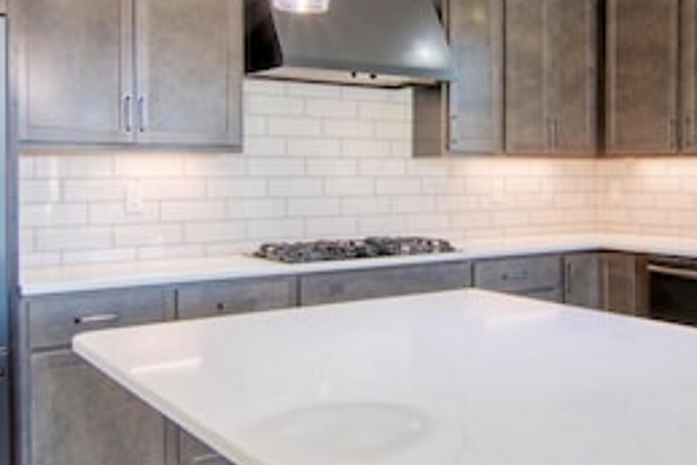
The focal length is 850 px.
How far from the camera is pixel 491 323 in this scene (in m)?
2.12

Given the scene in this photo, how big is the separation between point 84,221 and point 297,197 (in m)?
0.95

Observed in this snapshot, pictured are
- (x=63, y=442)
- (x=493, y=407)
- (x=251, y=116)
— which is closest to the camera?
(x=493, y=407)

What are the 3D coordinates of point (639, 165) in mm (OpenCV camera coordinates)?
(1738, -401, 4867)

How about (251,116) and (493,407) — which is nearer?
(493,407)

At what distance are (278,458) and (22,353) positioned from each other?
87.0 inches

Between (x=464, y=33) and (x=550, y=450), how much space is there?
11.1 ft

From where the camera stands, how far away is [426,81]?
413cm

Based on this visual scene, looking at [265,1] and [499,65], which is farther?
[499,65]

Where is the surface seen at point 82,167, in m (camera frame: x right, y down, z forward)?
(-1.06, -0.28, 3.72)

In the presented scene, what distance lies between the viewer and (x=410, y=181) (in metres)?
4.53

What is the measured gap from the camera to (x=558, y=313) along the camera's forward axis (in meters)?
2.24

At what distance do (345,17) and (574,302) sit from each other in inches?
73.1

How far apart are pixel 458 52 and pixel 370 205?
0.91 meters

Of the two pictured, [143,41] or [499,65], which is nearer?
[143,41]

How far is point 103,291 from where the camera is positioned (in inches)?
129

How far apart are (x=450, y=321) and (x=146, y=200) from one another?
2.05 meters

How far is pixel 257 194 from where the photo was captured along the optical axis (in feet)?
13.5

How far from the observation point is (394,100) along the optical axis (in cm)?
446

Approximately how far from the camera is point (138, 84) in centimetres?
354

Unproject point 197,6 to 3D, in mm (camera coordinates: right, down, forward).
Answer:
(-603, -942, 3628)

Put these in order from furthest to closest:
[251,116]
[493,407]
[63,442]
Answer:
[251,116]
[63,442]
[493,407]

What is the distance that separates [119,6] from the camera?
3478 millimetres
